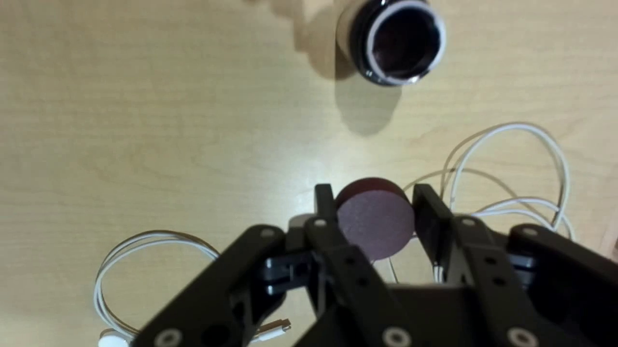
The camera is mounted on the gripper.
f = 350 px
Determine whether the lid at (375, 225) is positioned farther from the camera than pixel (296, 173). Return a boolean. false
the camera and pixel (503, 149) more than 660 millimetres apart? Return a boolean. false
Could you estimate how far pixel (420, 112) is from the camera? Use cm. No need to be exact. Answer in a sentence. The camera is separated from pixel (420, 112) by 27 centimetres.
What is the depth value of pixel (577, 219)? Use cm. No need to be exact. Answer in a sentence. Along the camera's viewing axis, pixel (577, 219) is 32 centimetres out.
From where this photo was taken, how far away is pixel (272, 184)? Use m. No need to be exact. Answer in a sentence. Measured from the camera, pixel (272, 184) is 0.29 metres away.
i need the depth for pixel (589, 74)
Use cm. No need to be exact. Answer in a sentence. From the viewpoint of this photo, pixel (589, 74) is 26 centimetres away.
